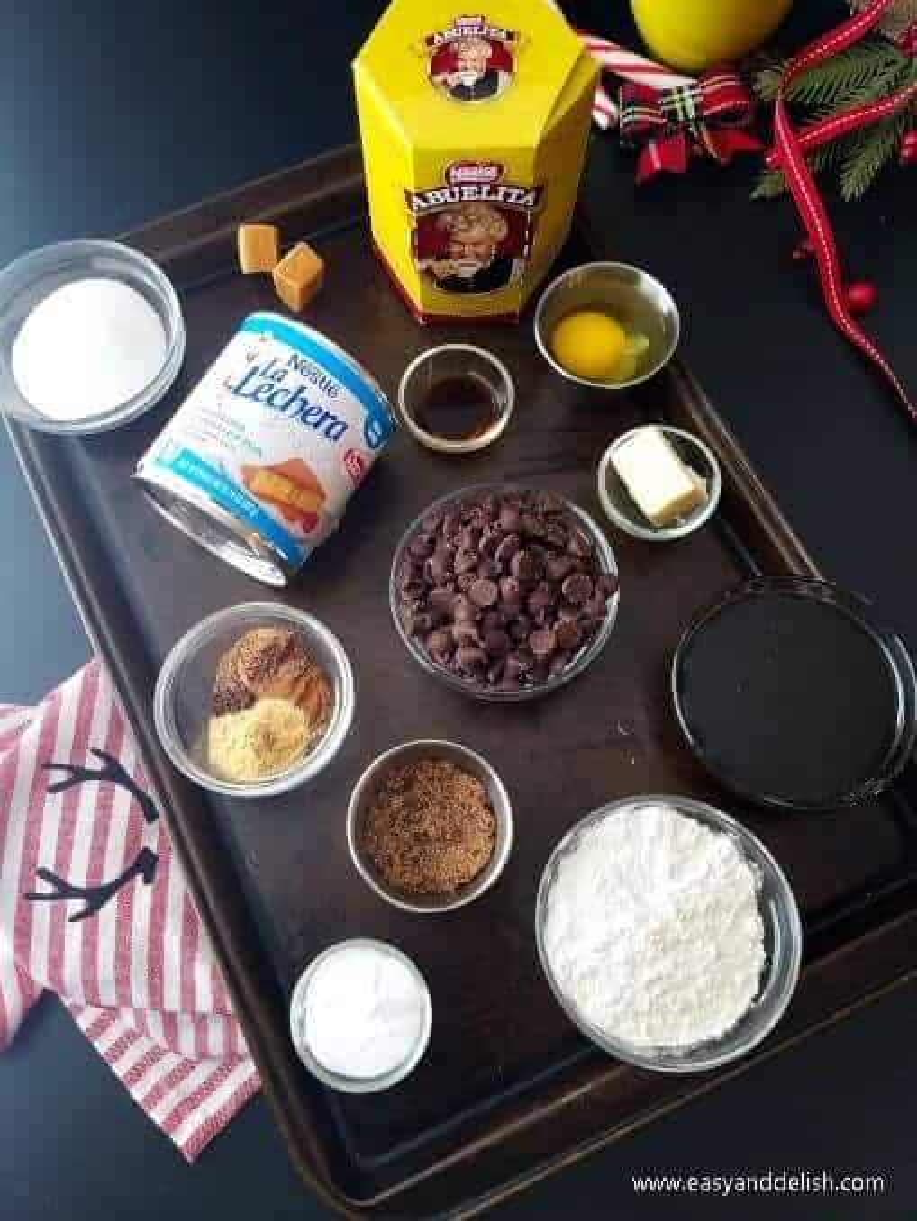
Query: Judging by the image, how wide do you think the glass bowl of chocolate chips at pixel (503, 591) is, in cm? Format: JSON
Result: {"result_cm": 10.2}
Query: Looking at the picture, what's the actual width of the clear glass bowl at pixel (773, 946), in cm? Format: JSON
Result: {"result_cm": 11.9}
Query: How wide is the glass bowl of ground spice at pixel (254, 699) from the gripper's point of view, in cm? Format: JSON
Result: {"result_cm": 9.2}
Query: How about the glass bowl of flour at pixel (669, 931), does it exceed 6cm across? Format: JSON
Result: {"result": true}
